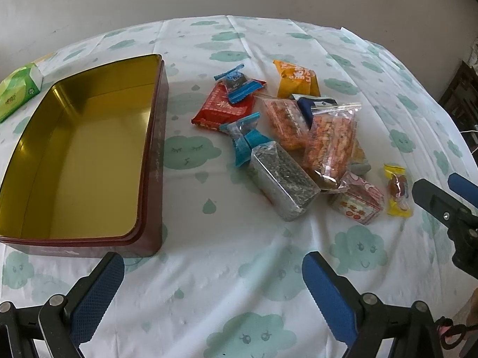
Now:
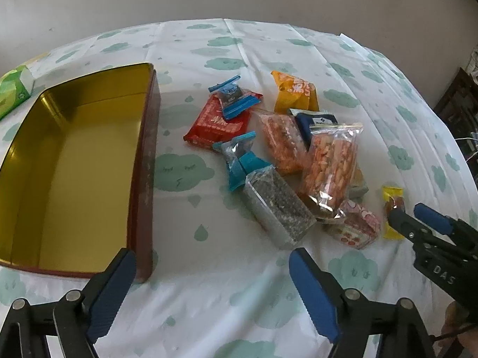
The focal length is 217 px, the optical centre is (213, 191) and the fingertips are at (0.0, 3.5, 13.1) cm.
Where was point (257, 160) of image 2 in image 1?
[262, 137]
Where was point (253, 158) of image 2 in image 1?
[258, 135]
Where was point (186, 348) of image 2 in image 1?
[194, 322]
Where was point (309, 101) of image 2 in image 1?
[310, 86]
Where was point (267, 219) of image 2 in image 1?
[272, 191]
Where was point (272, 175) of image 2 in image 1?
[276, 148]
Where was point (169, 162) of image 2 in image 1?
[177, 143]
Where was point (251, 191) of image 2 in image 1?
[257, 163]
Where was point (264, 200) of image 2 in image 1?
[269, 170]
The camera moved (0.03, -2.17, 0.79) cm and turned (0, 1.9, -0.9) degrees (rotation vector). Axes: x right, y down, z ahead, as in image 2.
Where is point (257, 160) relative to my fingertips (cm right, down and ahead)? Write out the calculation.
Match in image 1: (262, 137)
Lens distortion: small
Without the rotation = (262, 137) rotated by (0, -1.9, 0.9) degrees = (255, 138)
Shift in y = 138 - 160 = -22 px
Pixels from centre = 138 - 191 = -53 px
Depth = (focal length * move down - pixels from centre * move ahead) / shift = (217 * (-2.17) - (-53) * 0.79) / (-22) = (-470.89 - (-41.87)) / (-22) = -429.02 / (-22) = 19.5 cm
Right of the camera = (x - centre x) * depth / focal length = (257 - 213) * 19.5 / 217 = 4.0 cm
Down from the camera = (y - centre y) * depth / focal length = (160 - 191) * 19.5 / 217 = -2.8 cm
Offset = (right, down, depth) - fingertips = (4.0, -2.8, 19.5) - (0.0, 3.5, 13.1) = (4.0, -6.3, 6.4) cm
If I closed now, would that point be between the fingertips? no
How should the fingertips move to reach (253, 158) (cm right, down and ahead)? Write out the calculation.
Match in image 1: (258, 135)
Lens distortion: too large to triangulate
Depth ~ 18.5 cm
Right of the camera = (x - centre x) * depth / focal length = (253 - 213) * 18.5 / 217 = 3.4 cm
Down from the camera = (y - centre y) * depth / focal length = (158 - 191) * 18.5 / 217 = -2.8 cm
Offset = (right, down, depth) - fingertips = (3.4, -2.8, 18.5) - (0.0, 3.5, 13.1) = (3.4, -6.3, 5.4) cm
If I closed now, would that point be between the fingertips? no
